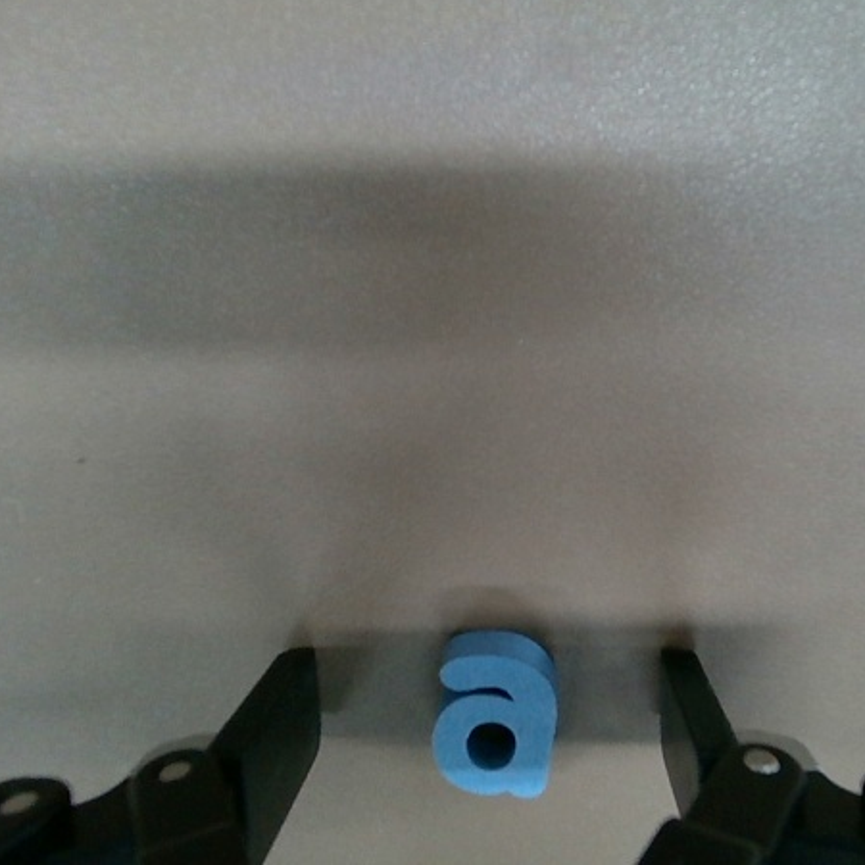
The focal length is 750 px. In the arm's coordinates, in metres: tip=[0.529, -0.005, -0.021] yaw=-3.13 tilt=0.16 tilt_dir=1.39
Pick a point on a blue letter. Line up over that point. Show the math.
Blue letter: at (494, 735)
Going straight down, the gripper lands at: (485, 677)
Gap right in the image ≈ 0.003 m
Gap up in the image ≈ -0.004 m
Image right, in the arm's axes = (cos(yaw), sin(yaw)) = (cos(-3.13), sin(-3.13)) = (-1.000, -0.012)
Image up, in the arm's axes = (-sin(yaw), cos(yaw)) = (0.012, -1.000)
Move = gap right × image right + gap up × image up = 0.003 × (-1.000, -0.012) + (-0.004) × (0.012, -1.000) = (-0.003, 0.004) m
New position = tip + move = (0.529, -0.005) + (-0.003, 0.004) = (0.526, -0.001) m
Distance to move = √((-0.003)² + 0.004²) = 0.005 m
Lined up before the move (within 0.02 m)? 0.005 < 0.02, so yes
